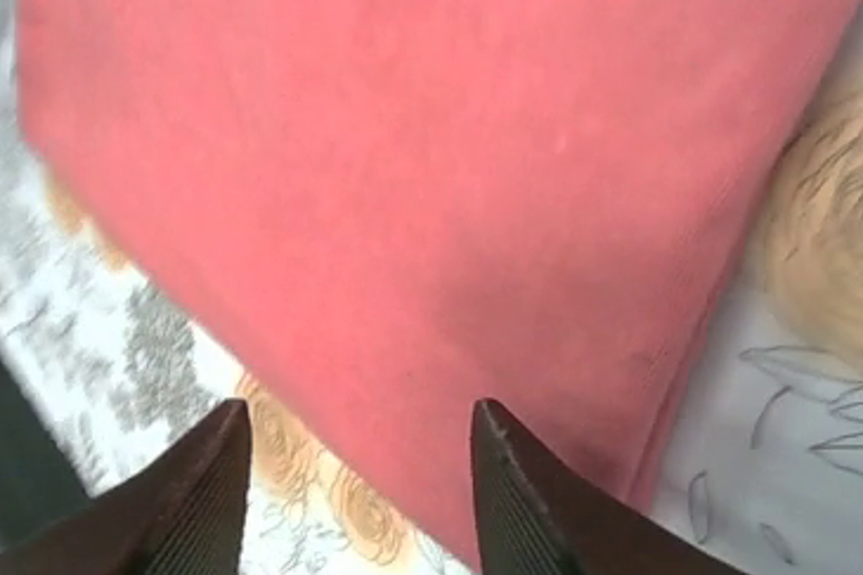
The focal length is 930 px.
Query: Quick one: is the cloth seen at (431, 34) leftward of the tool tip? Answer yes or no.
Result: No
Query: Depth of the cloth seen at (431, 34) from the viewer? Tell me briefly.
Result: The cloth seen at (431, 34) sits about 17.0 cm away.
